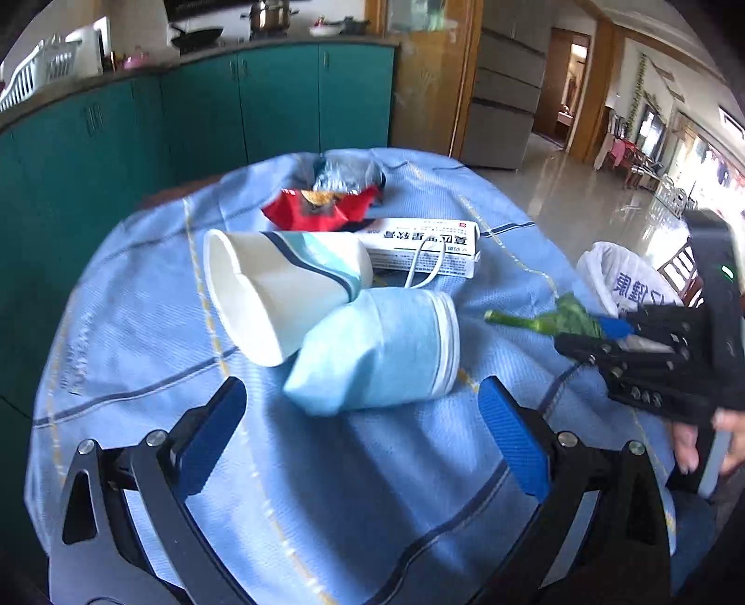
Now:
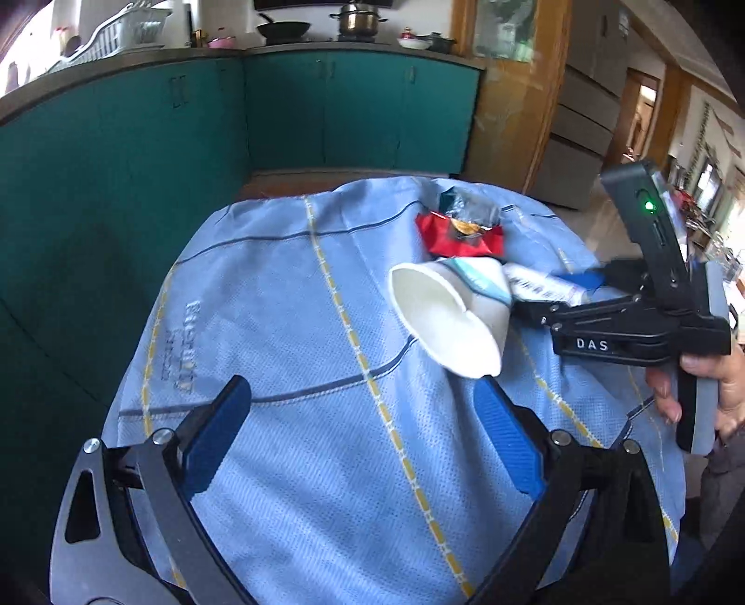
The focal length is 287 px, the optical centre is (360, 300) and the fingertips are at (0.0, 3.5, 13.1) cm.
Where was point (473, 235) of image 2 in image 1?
[328, 204]
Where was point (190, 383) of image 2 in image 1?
[81, 387]
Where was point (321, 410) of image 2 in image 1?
[178, 397]
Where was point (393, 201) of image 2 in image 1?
[270, 181]
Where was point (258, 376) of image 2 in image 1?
[130, 373]
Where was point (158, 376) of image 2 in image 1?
[59, 386]
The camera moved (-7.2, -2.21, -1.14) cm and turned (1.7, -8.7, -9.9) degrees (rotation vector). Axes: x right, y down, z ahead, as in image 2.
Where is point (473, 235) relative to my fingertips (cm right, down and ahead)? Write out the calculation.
Match in image 1: (328, 204)
Lens distortion: too large to triangulate
Estimated depth ≈ 26.8 cm
Right of the camera ≈ 11.3 cm
Down from the camera ≈ -6.6 cm
Offset = (right, down, depth) - fingertips = (11.3, -6.6, 26.8) - (0.0, 3.5, 13.1) = (11.3, -10.1, 13.7) cm
Between the fingers? no
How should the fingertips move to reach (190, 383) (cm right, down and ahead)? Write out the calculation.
Match in image 1: (81, 387)
Lens distortion: too large to triangulate
Estimated depth ≈ 16.5 cm
Right of the camera ≈ -11.6 cm
Down from the camera ≈ 5.7 cm
Offset = (right, down, depth) - fingertips = (-11.6, 5.7, 16.5) - (0.0, 3.5, 13.1) = (-11.6, 2.2, 3.4) cm
Between the fingers? no
